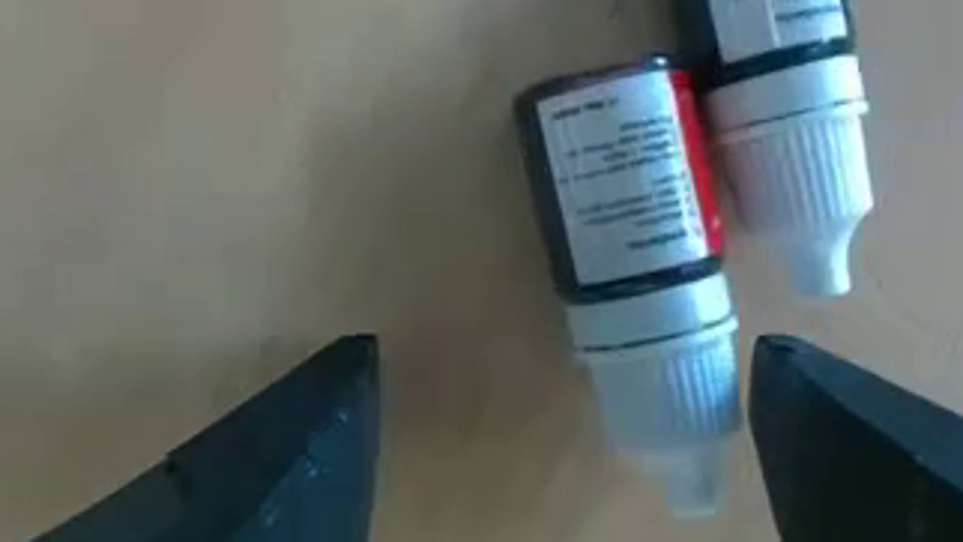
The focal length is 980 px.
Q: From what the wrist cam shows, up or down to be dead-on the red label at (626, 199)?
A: up
